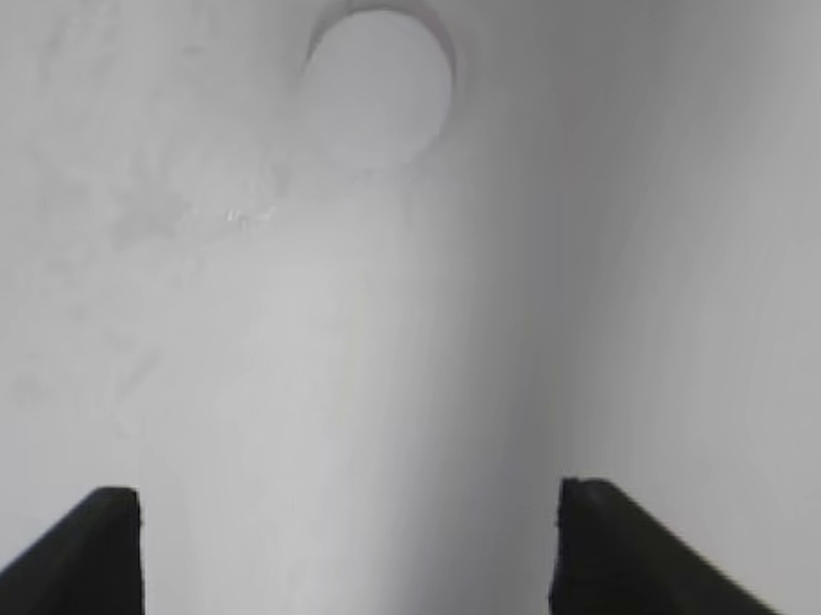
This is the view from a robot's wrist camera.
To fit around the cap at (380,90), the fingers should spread thirty-nine millimetres.
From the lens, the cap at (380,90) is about two hundred thirty millimetres away.
